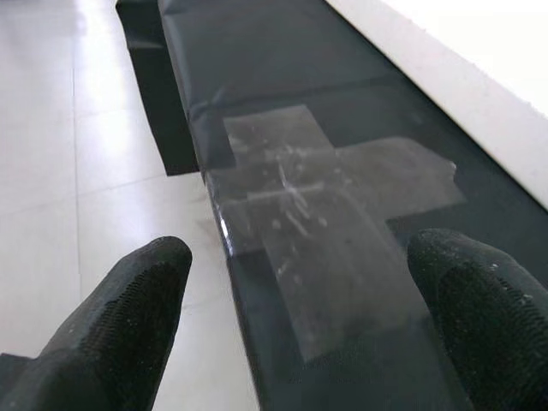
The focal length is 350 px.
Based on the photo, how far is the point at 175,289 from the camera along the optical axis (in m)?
0.088

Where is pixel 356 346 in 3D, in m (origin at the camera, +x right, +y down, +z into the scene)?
(0.039, 0.069, 0.174)

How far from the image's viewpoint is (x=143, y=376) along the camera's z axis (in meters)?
0.070

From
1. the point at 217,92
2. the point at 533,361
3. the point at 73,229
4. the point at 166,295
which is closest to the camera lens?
the point at 533,361

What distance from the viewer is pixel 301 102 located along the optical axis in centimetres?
30.7

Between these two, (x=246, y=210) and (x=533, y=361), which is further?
(x=246, y=210)

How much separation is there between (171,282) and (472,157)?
0.816 feet

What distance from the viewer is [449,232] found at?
0.303ft

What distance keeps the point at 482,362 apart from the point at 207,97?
0.966ft

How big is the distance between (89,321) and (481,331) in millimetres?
76

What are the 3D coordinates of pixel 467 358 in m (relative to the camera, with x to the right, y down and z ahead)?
(0.040, 0.032, 0.074)

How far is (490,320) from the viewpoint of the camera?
0.223 ft

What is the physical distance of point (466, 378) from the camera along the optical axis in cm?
7.7

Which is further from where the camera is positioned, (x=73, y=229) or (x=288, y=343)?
(x=73, y=229)

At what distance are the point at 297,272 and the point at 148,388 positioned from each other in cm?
13.6

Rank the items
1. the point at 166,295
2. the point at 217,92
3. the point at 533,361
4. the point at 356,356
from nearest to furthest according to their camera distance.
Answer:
the point at 533,361 < the point at 166,295 < the point at 356,356 < the point at 217,92

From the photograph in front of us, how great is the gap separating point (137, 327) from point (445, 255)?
0.071 m

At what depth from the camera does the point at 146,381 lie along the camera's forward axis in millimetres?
72

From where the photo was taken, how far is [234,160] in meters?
0.265

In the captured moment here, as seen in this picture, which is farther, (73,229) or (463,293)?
(73,229)

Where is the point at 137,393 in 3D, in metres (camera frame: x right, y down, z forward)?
(-0.027, 0.036, 0.068)

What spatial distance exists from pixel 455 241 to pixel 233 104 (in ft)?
0.836

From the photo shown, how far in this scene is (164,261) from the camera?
0.284 feet
